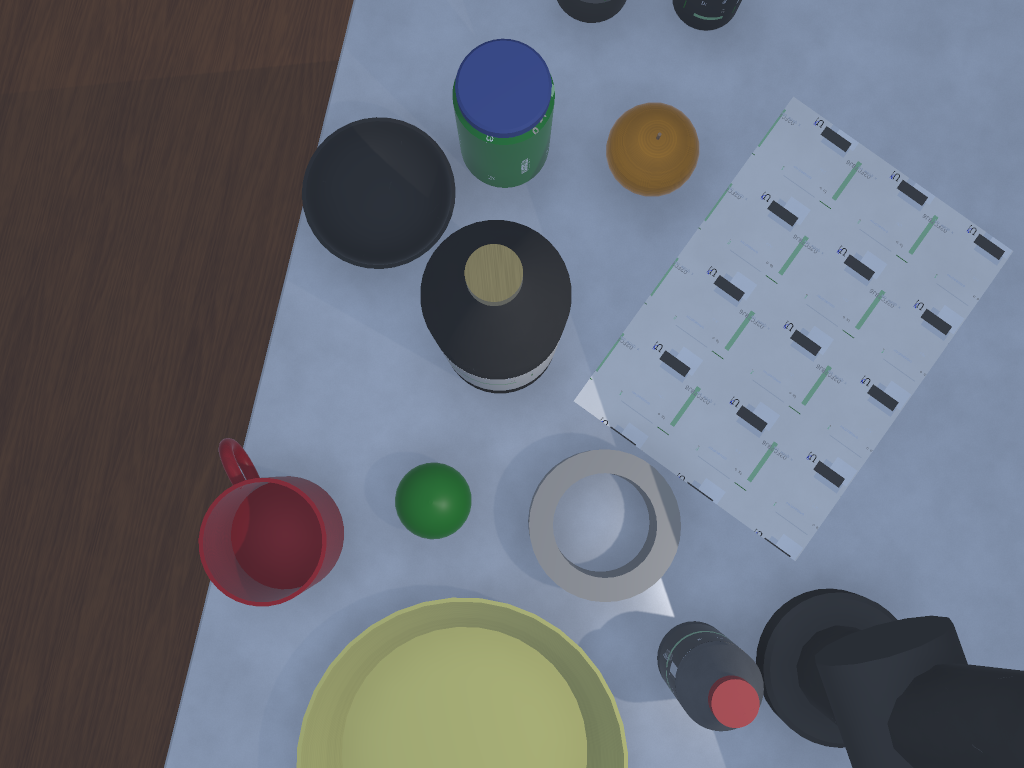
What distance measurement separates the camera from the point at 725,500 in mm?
898

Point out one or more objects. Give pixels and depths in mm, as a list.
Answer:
- bottle [710,676]: 752 mm
- ball [433,500]: 841 mm

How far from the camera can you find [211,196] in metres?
1.786

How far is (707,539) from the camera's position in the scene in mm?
896

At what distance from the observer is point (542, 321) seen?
65.1 cm

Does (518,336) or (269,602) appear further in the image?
(269,602)

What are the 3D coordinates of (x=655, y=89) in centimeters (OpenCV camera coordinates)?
(11.3, -23.2, 92.0)

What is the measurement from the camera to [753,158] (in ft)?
3.004

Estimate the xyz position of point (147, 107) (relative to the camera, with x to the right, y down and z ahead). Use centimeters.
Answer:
(-56.1, -42.6, 179.5)

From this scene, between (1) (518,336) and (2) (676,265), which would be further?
(2) (676,265)

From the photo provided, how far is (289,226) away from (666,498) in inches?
42.75

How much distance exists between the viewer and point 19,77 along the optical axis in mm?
1798

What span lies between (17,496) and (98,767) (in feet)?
1.383

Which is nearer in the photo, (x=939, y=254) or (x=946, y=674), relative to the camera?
(x=946, y=674)

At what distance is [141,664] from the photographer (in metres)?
1.739

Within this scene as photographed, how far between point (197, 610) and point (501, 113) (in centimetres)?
120.0

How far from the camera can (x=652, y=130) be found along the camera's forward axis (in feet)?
2.795

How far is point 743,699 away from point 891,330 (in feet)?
1.099
